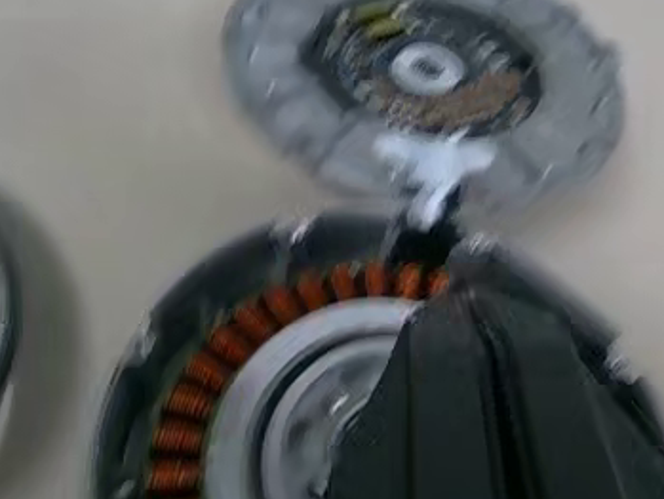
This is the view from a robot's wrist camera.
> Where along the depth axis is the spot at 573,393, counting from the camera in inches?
2.8
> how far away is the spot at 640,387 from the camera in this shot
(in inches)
4.9
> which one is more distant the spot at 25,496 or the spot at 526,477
spot at 25,496
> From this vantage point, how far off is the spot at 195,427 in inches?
4.7
